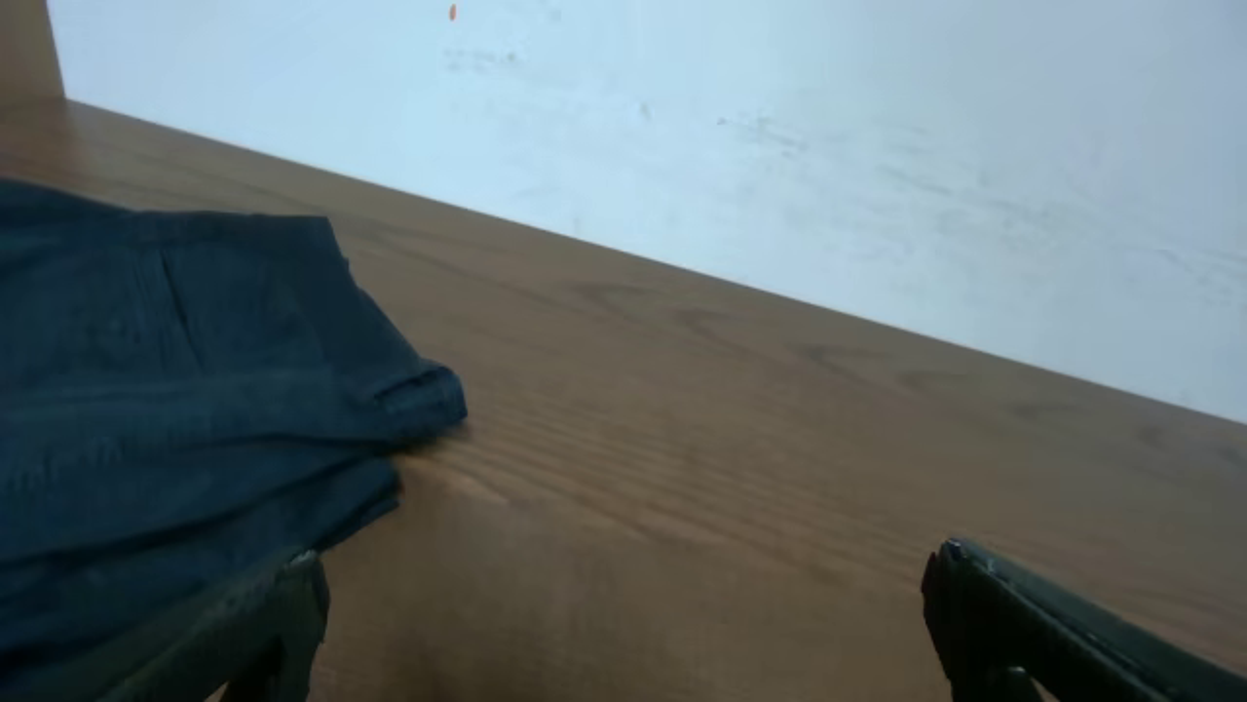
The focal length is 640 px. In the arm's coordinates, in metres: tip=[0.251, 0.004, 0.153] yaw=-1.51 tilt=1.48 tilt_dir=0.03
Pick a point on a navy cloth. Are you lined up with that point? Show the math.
Navy cloth: pixel (219, 387)
Spot straight below the gripper: below the image
Gap right in the image: about -0.149 m
Gap up in the image: about 0.162 m
Image right, in the arm's axes = (cos(yaw), sin(yaw)) = (cos(-1.51), sin(-1.51)) = (0.061, -0.998)
Image up, in the arm's axes = (-sin(yaw), cos(yaw)) = (0.998, 0.061)
Move = gap right * image right + gap up * image up = -0.149 * (0.061, -0.998) + 0.162 * (0.998, 0.061) = (0.153, 0.159) m
Goal = tip + move = (0.251, 0.004) + (0.153, 0.159) = (0.404, 0.163) m
Distance to move = sqrt(0.153^2 + 0.159^2) = 0.221 m
Lined up (within 0.02 m)? 0.221 >= 0.02, so no
